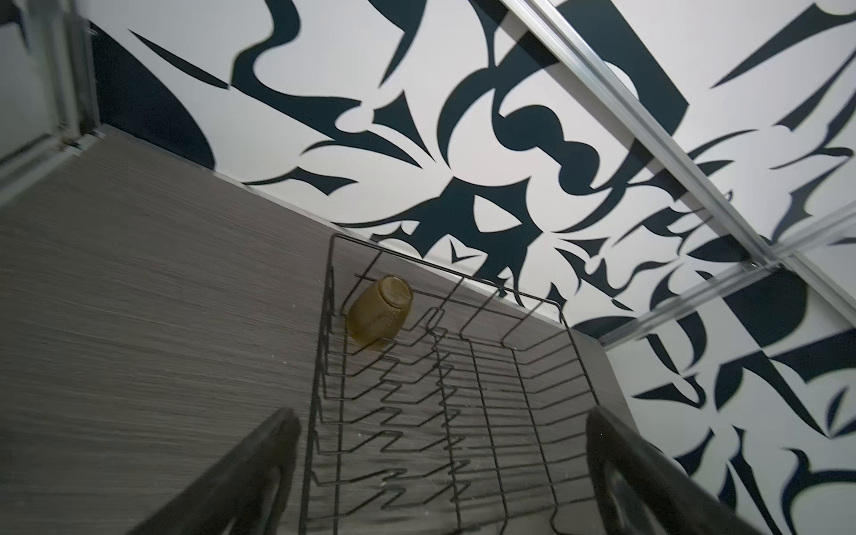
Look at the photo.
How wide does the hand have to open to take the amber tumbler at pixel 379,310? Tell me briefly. Probably around 6.8 cm.
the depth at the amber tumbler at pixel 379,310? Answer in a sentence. It's 37.2 cm away.
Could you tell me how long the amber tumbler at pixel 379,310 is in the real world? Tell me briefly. around 10.1 cm
